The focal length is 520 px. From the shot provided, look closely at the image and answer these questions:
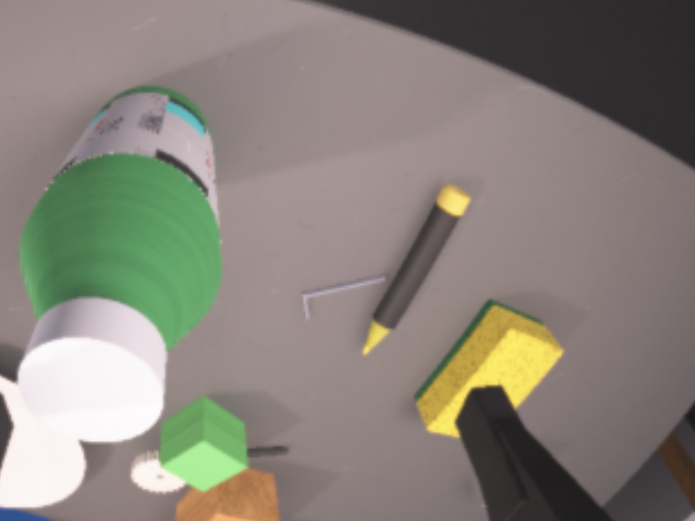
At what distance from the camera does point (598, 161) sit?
0.29m

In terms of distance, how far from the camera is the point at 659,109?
1281 millimetres

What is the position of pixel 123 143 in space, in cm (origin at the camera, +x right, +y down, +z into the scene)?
(-6.2, -3.4, 13.4)

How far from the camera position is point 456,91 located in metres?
0.24

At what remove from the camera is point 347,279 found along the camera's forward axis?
28.4cm

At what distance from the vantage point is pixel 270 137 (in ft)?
0.76

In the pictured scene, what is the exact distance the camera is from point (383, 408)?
1.143 ft

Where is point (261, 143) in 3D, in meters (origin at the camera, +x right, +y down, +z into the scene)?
(-0.039, -0.054, 0.232)

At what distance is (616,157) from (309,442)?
0.28m

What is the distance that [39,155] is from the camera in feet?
0.67

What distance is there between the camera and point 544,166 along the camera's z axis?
10.99 inches

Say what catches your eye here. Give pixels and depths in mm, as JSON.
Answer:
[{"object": "sponge", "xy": [487, 361], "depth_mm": 300}, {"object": "bottle", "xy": [118, 261], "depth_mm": 103}, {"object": "gear", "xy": [152, 474], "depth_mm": 323}, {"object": "plug", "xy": [268, 451], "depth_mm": 338}, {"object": "marker", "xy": [417, 263], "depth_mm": 272}, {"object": "hex key", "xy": [333, 288], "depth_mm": 281}]
